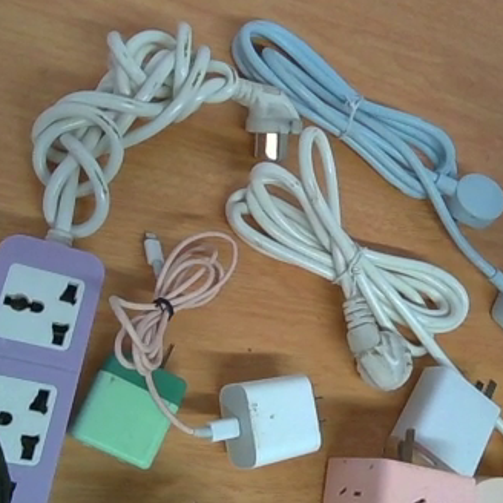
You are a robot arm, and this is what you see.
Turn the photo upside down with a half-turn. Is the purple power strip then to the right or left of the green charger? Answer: right
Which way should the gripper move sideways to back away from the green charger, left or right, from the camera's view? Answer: right
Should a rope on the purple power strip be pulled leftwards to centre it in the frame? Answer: no
